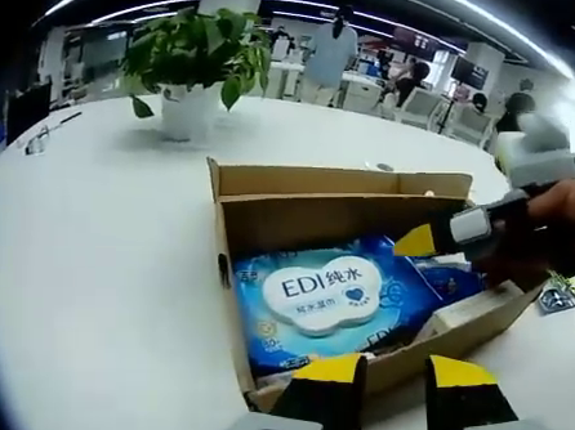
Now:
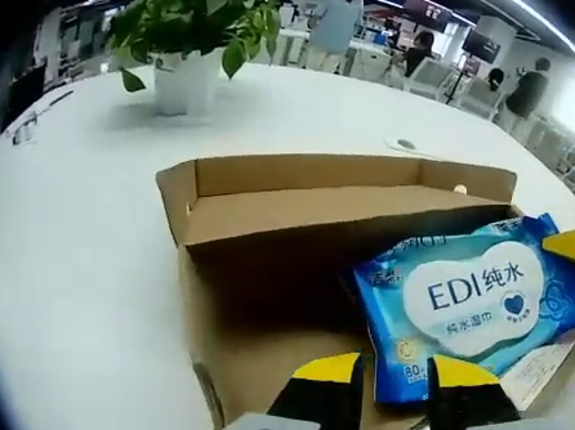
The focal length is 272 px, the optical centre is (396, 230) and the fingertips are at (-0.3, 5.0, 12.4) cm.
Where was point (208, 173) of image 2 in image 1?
[227, 176]
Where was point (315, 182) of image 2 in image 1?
[313, 189]
